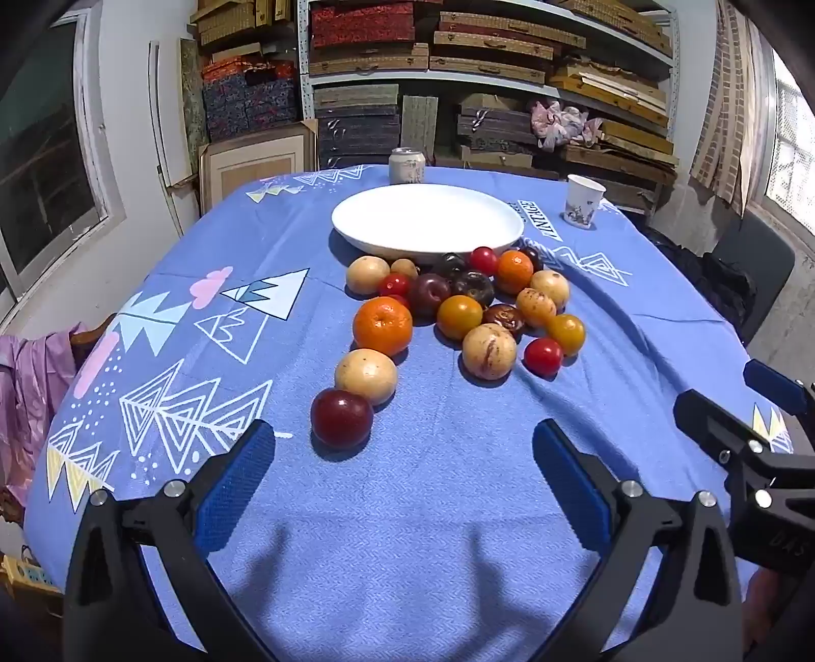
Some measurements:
Operator: Compute the norm of the vector from the white plate @ (427, 218) to the blue tablecloth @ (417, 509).
Robot: Close to 0.394m.
Operator: Camera-to-can range?
Robot: Somewhere near 0.479m.
Operator: The dark red plum: how wide?
Robot: I'd estimate 0.039m.
Operator: For my depth test, please say which of the big orange and the paper cup is the farther object.
Robot: I think the paper cup.
